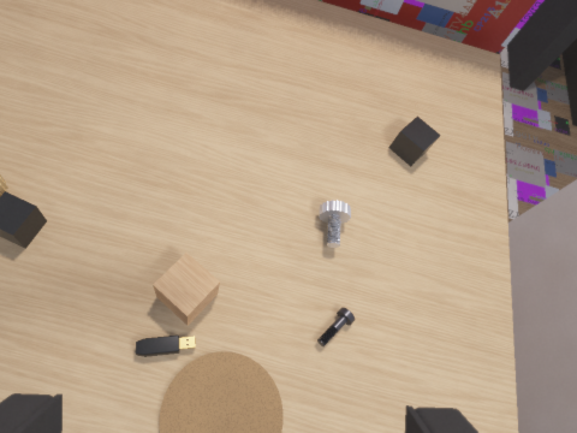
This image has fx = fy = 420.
[INFO] the bolt near (337, 325) camera depth: 35 cm
[INFO] depth reading for the cube near (15, 219): 31 cm
[INFO] the block near (186, 289) z-depth: 31 cm
[INFO] farther one between the coaster near (221, 397) and pixel (317, 85): pixel (317, 85)
[INFO] depth offset pixel (153, 65) relative to pixel (238, 259): 7 cm
[INFO] nearer to lens (pixel (17, 203) / pixel (308, 35)): pixel (17, 203)
[INFO] the plug near (164, 345) depth from viewpoint: 31 cm
